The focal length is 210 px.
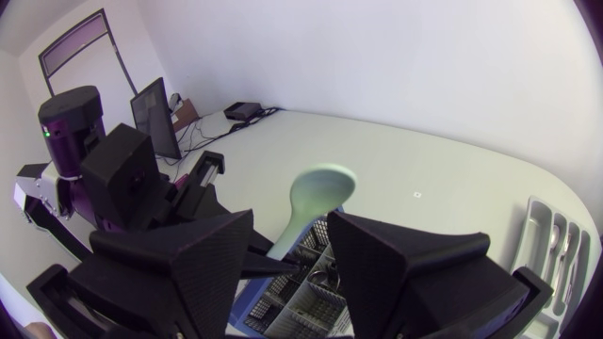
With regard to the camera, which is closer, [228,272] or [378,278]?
[378,278]

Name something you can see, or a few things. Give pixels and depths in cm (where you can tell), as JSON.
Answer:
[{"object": "organizer", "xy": [556, 249]}, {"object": "basket", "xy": [311, 301], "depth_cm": 30.6}]

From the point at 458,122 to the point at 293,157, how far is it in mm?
564

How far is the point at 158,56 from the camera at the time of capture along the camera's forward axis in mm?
2038

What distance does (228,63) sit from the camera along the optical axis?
46.24 inches

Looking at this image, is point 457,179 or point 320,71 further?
point 320,71

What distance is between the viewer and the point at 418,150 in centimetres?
56.2

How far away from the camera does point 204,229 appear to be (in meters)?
0.070

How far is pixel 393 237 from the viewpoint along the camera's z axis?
0.204 feet

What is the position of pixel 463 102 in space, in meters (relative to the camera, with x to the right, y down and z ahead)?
(0.499, -0.166, 0.466)

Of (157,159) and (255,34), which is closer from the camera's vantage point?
(255,34)

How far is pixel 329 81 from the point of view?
2.577 ft

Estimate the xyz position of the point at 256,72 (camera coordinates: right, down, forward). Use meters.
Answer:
(-0.190, -0.456, 1.052)

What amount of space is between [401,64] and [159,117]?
100.5 cm

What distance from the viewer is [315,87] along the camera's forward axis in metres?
0.853

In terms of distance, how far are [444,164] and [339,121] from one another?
0.446 meters

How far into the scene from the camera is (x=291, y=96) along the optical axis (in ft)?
3.253

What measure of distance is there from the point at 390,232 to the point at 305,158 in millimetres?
635
